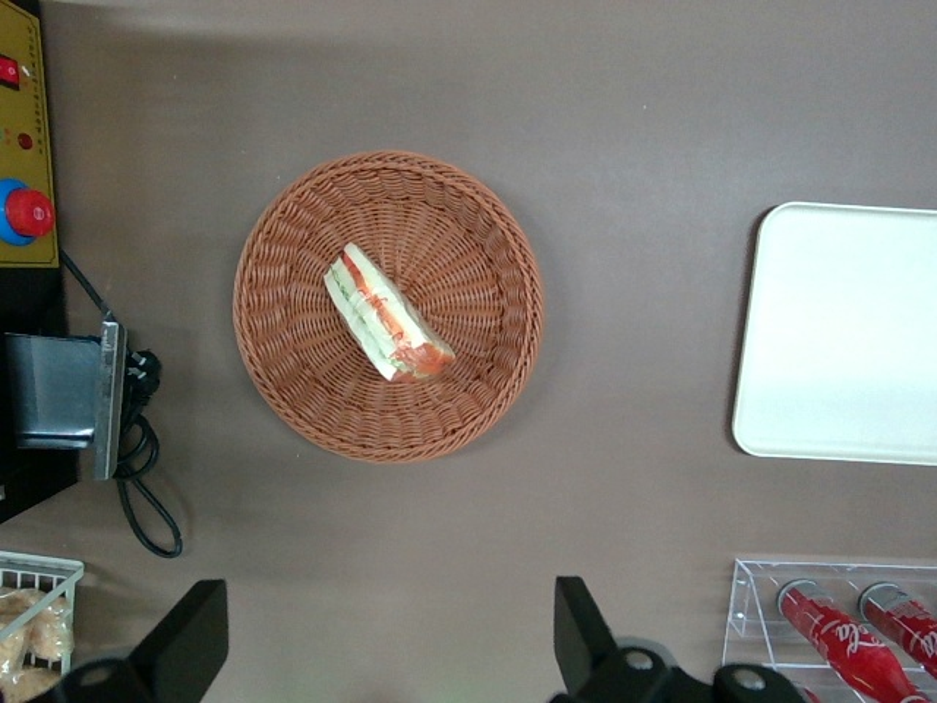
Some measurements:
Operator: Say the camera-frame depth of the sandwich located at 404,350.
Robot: 46.9 cm
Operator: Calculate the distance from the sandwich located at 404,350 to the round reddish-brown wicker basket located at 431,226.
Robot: 15.5 cm
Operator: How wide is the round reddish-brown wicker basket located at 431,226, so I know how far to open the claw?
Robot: 28.9 cm
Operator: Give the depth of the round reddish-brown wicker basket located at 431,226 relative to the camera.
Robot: 56.1 cm
